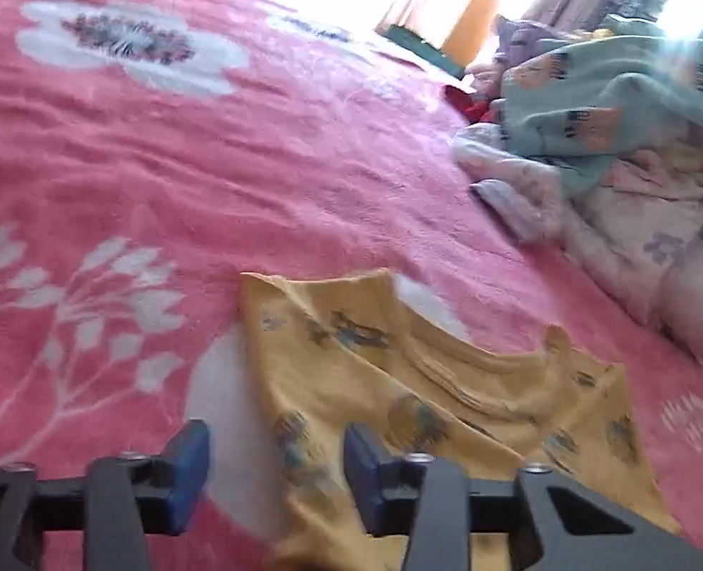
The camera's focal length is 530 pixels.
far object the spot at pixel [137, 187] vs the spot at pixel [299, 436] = spot at pixel [137, 187]
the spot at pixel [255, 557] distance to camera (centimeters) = 15
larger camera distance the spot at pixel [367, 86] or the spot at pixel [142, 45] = spot at pixel [367, 86]
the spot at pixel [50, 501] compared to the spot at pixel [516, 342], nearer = spot at pixel [50, 501]
